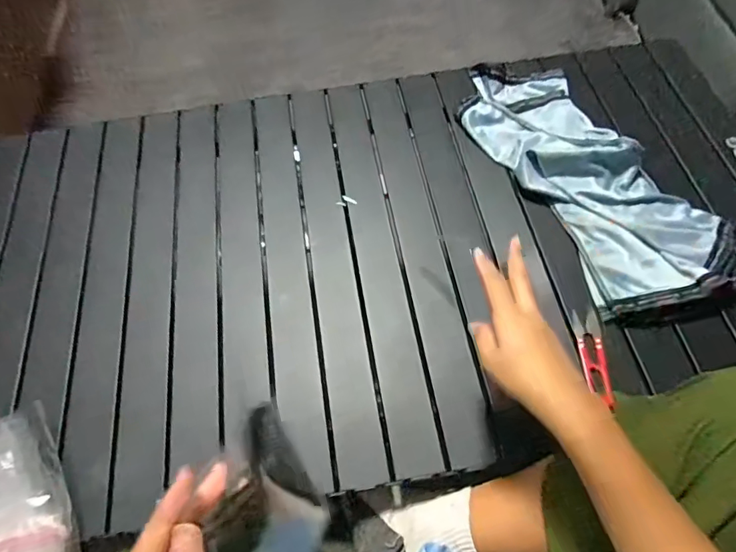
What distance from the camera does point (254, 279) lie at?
0.595 metres

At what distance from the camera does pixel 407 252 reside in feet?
2.000

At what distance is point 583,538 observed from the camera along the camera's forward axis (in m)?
0.412

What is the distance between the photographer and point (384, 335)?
1.825 ft

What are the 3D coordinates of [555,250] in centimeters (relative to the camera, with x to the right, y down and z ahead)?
(23.6, -3.1, 59.5)

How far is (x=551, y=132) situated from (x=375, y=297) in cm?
34.4

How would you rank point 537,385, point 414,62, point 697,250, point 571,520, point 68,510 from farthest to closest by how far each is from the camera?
point 414,62 → point 697,250 → point 68,510 → point 571,520 → point 537,385

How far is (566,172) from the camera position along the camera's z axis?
59.9 centimetres

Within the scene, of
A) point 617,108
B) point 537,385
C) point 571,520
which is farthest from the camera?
point 617,108

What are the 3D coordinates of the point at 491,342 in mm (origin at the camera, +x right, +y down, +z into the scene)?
(103, 56, 390)

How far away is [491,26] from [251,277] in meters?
1.463

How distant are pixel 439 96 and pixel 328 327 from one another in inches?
16.30

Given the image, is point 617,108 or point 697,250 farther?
point 617,108

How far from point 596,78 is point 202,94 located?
1.107 m

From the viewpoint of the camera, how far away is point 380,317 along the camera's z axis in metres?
0.568

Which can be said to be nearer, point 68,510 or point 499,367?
point 499,367

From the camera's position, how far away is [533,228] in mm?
616

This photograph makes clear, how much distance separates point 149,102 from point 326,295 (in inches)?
42.14

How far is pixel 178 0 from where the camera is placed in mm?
1773

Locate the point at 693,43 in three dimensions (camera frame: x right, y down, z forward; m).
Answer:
(0.809, -0.578, 1.182)

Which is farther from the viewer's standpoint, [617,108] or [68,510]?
[617,108]

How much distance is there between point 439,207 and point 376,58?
129.3 centimetres

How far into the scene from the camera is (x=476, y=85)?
0.741m
